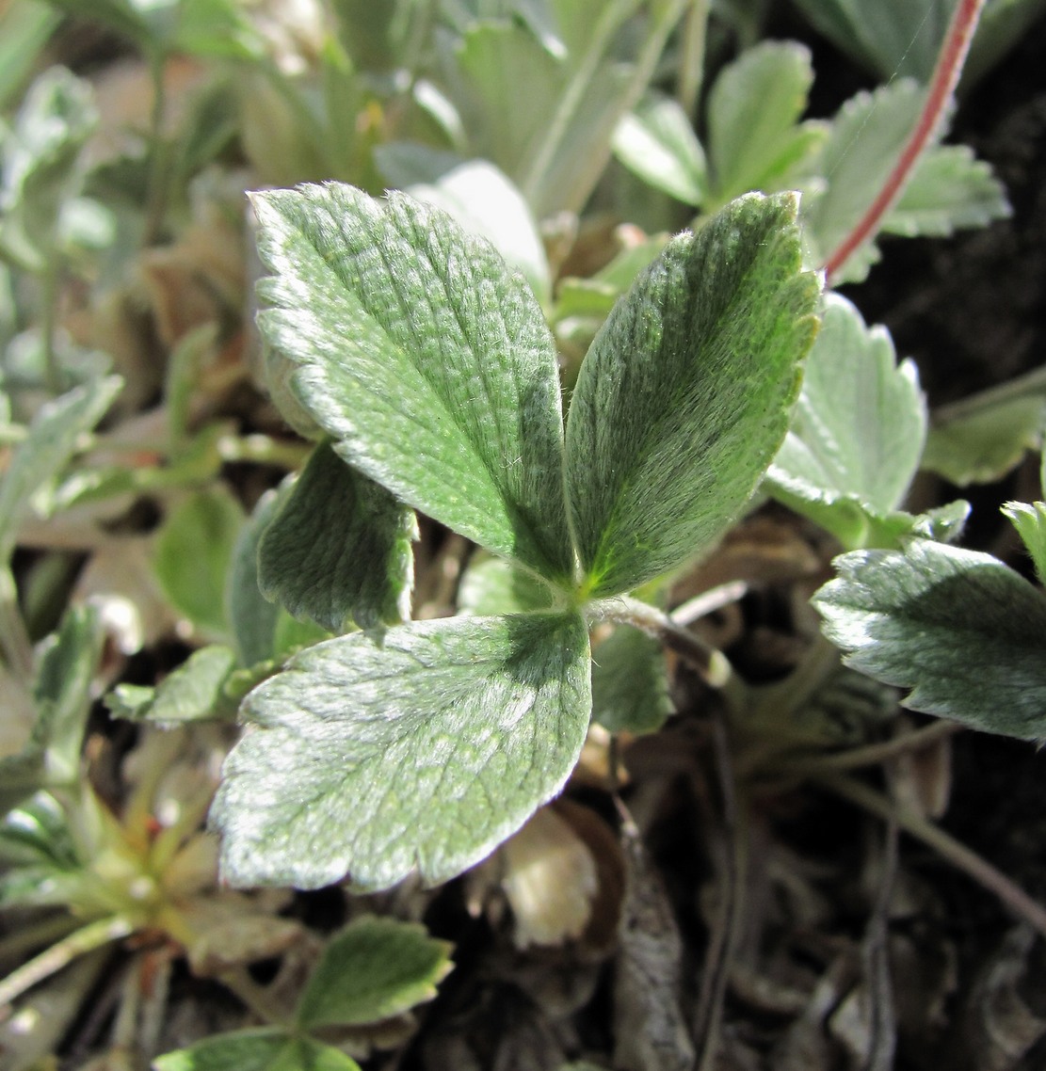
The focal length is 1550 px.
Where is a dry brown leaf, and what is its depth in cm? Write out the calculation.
Location: (548, 881)
Edges: (544, 807), (551, 944)
Size in pixels = sqrt((551 - 544)^2 + (944 - 807)^2) = 137 px
True size ≈ 1.1 cm
Distance = focal length * true size / size in pixels = 1550 * 1.1 / 137 = 12.4 cm
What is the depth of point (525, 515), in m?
0.097
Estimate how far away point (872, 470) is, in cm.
11.1
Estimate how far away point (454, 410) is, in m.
0.094
